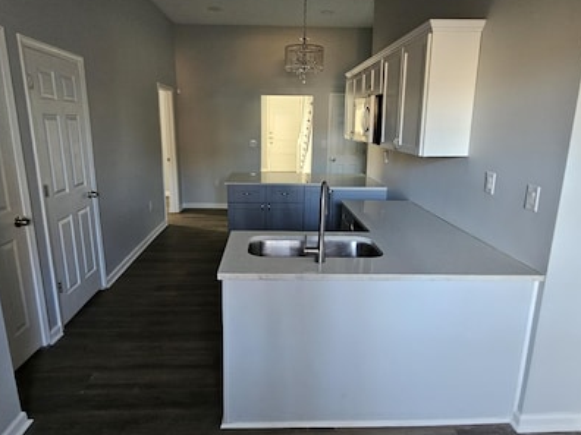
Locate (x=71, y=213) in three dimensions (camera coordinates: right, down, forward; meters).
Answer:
(-1.66, -0.03, 2.94)

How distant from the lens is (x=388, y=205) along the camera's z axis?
3276mm

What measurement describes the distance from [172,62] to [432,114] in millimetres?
4835

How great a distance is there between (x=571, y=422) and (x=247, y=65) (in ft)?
19.4

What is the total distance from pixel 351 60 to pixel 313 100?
85 cm

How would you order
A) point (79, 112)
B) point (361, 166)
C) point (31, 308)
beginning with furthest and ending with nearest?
point (361, 166)
point (79, 112)
point (31, 308)

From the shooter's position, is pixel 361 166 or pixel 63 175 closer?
pixel 63 175

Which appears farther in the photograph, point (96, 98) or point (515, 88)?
point (96, 98)

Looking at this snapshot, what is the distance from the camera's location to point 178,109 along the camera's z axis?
640 centimetres

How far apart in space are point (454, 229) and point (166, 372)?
78.9 inches

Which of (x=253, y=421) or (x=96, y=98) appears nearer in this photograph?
(x=253, y=421)

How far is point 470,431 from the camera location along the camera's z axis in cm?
195

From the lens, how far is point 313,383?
190cm

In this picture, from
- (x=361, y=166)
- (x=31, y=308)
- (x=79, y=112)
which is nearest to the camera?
(x=31, y=308)

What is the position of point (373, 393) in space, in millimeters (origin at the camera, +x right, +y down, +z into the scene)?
(403, 859, 1925)

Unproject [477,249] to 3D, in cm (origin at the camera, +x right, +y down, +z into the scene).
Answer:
(101, 17, 214)

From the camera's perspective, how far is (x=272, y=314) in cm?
180

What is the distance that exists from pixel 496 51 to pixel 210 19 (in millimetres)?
4773

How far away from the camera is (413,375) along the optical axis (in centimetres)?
192

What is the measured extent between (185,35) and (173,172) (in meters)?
2.15

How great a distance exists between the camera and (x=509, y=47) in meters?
2.01

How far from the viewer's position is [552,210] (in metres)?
1.72

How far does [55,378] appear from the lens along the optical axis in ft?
7.46
